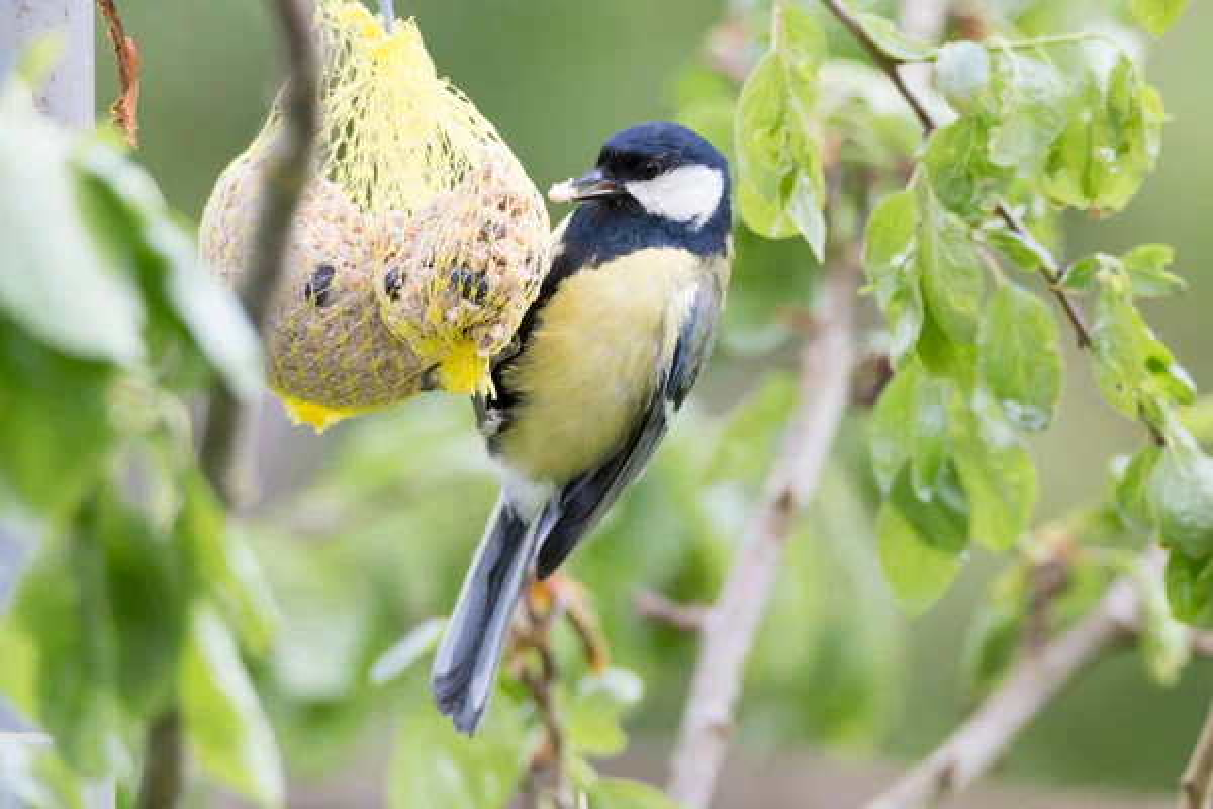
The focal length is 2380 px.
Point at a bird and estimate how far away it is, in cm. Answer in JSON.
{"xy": [589, 377], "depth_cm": 49.5}
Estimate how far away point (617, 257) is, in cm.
49.6
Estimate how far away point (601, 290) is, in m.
0.49
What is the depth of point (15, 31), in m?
0.35
